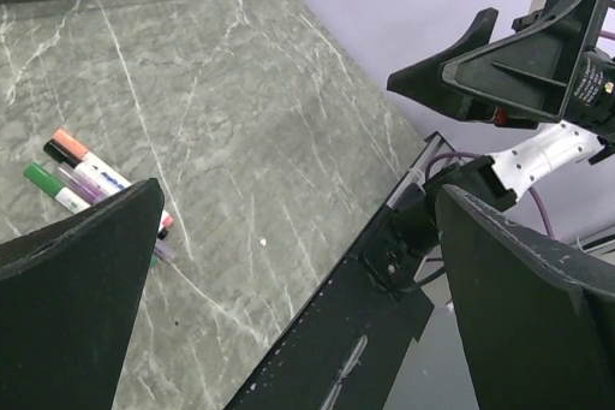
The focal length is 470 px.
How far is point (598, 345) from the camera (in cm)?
6.3
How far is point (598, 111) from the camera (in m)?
0.350
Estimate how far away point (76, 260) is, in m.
0.096
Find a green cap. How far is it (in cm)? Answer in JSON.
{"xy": [35, 171], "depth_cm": 36.4}
